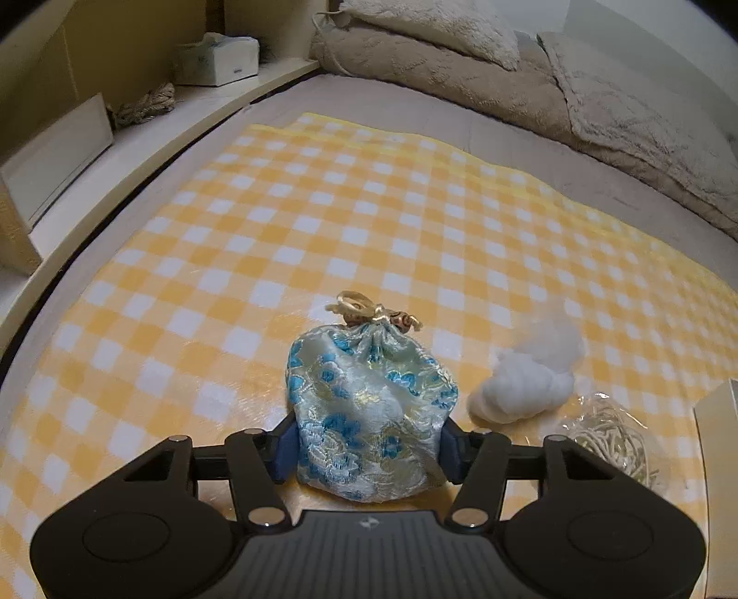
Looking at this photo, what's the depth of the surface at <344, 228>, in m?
0.262 m

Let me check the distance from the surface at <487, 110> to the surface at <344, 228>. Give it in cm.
50.1 cm

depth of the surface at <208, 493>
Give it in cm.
13.5 cm

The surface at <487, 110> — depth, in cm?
52.6 cm

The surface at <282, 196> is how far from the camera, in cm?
27.3 cm

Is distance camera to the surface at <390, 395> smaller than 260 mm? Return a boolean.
True

